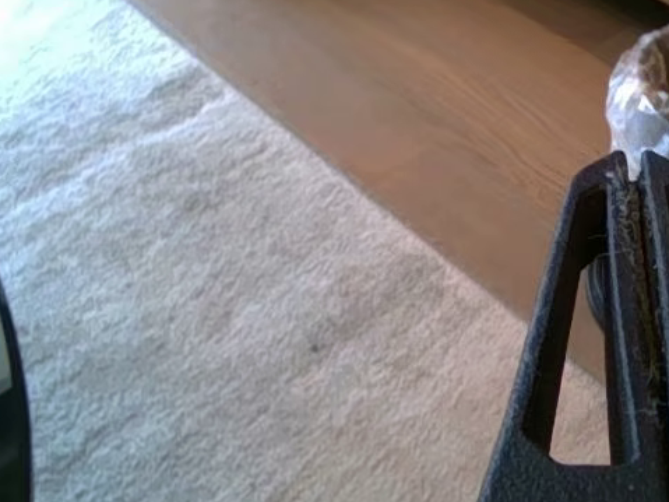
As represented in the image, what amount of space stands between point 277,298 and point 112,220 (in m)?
0.241

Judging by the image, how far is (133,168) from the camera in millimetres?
1223

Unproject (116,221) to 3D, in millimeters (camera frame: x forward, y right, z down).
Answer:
(1165, -247, -35)

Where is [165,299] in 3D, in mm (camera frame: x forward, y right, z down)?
(1070, -176, 53)

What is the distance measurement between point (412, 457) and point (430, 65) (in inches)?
24.81

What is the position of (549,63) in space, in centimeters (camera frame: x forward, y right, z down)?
(129.1, 30.9, -27.2)

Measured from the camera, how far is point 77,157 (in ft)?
4.106

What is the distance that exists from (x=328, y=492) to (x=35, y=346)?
365 millimetres

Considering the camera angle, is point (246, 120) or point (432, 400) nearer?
point (432, 400)

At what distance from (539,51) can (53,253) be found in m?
0.697

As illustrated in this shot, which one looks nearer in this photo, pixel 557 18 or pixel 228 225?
pixel 228 225

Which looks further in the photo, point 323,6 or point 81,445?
point 323,6

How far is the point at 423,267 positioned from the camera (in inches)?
41.58

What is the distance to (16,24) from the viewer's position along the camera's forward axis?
146.5 centimetres

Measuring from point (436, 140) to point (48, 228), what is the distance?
1.550ft

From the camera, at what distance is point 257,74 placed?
4.376 ft

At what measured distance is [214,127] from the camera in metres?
1.259

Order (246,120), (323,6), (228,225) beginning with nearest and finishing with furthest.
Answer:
1. (228,225)
2. (246,120)
3. (323,6)

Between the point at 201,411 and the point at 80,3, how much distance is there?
30.82 inches

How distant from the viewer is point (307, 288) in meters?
1.057

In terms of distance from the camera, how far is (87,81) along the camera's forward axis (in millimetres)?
1355

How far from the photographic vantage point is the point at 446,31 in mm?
1365

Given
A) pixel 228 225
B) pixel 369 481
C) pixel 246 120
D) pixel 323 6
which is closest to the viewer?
pixel 369 481
